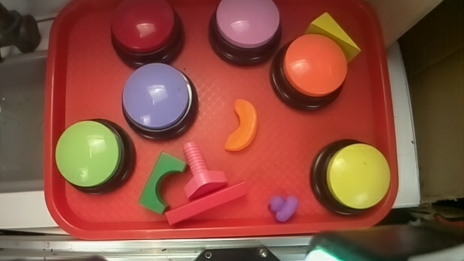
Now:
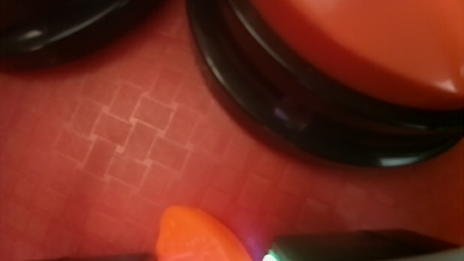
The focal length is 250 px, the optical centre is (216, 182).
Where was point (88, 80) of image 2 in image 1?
[244, 73]
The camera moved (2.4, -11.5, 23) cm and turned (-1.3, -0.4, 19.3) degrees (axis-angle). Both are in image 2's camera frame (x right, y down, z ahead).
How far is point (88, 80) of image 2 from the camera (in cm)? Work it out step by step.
Match in image 1: (244, 73)
Lens distortion: small
Without the rotation = (244, 73) rotated by (1.3, 0.4, -19.3) degrees = (207, 63)
Disparity in x = 207 - 88 = 119 px
Pixels from centre = 207 - 216 = -9 px
Depth = (focal length × move right - pixels from centre × move ahead) / disparity = (250 × 2.4 - (-9) × 23) / 119 = (600 - (-207)) / 119 = 807 / 119 = 6.8 cm
